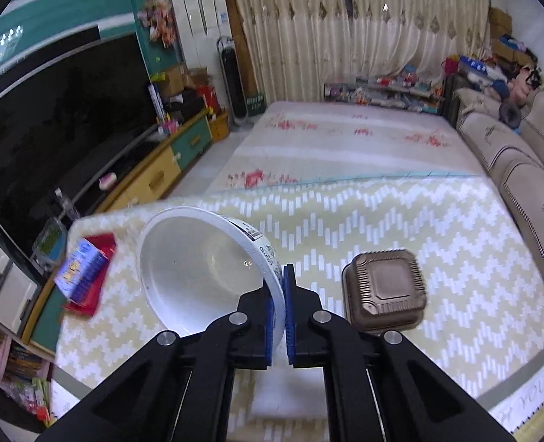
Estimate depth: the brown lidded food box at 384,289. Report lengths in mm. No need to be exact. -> Maybe 144 mm.
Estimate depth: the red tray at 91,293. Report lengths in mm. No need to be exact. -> Maybe 193 mm.
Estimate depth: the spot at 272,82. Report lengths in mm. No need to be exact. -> Maybe 2280 mm.
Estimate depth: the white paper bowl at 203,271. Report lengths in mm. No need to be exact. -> Maybe 124 mm.
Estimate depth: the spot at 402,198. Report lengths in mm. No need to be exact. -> Maybe 207 mm.
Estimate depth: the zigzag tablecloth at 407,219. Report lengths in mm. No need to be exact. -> Maybe 199 mm.
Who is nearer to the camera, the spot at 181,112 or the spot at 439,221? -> It's the spot at 439,221.
